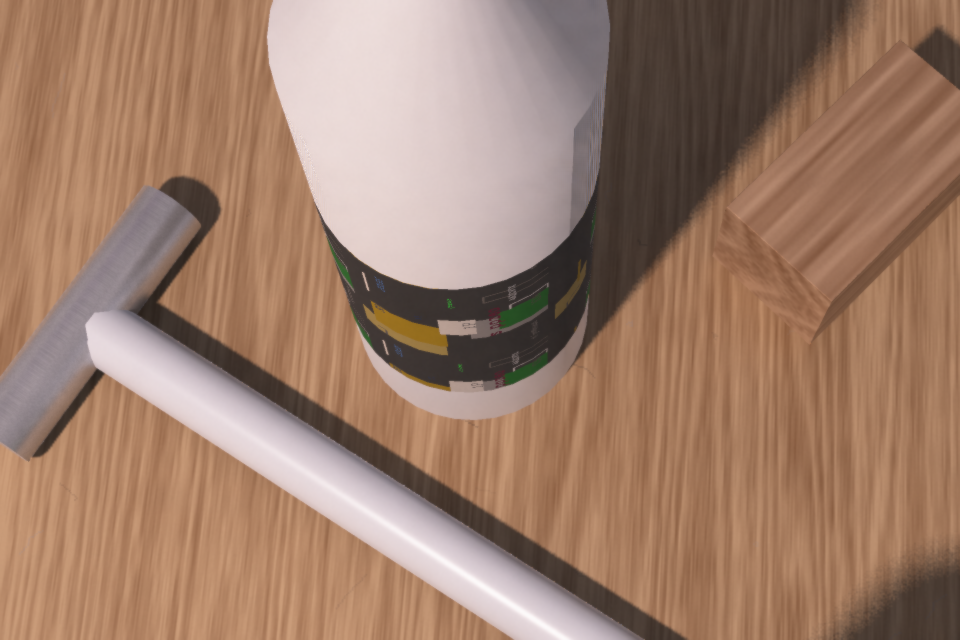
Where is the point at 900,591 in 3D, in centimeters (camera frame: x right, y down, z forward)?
(15.2, 9.8, 63.1)

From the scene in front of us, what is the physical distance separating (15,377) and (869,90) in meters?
0.329

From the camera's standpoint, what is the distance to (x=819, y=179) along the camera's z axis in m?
0.623

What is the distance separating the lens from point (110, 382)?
0.665 metres

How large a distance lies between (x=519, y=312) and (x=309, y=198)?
16.8 cm

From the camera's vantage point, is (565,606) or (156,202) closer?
(565,606)

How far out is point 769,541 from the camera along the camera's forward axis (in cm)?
63.8

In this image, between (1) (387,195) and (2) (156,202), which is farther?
(2) (156,202)

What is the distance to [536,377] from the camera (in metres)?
0.626

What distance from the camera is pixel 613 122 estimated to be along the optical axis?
0.690 m

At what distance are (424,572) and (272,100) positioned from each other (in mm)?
204

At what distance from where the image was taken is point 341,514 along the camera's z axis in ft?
2.050

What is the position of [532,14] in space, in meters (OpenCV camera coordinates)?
(0.012, -0.072, 0.412)

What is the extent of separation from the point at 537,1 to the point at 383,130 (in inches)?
1.90

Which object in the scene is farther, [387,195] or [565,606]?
[565,606]

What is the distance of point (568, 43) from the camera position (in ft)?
1.398

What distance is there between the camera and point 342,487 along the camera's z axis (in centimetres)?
62.3
